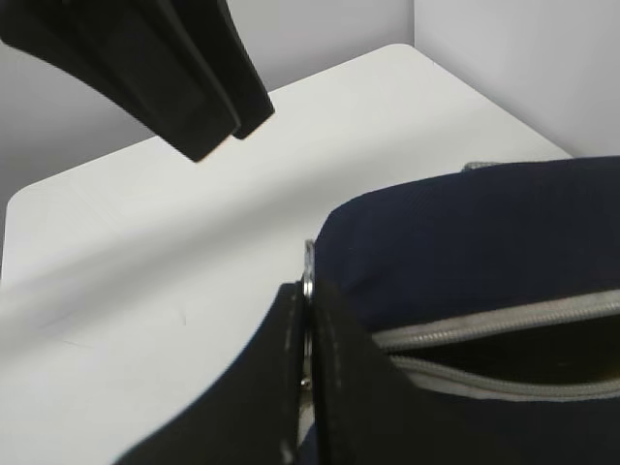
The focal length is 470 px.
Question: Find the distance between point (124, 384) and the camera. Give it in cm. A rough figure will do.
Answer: That's 42 cm.

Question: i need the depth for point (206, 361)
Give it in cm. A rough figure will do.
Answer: About 42 cm.

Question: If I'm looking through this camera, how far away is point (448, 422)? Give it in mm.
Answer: That's 64 mm.

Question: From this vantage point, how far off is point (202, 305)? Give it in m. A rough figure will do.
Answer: 0.46 m, roughly.

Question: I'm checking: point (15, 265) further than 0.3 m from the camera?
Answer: Yes.

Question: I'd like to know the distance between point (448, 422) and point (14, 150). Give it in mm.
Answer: approx 785 mm

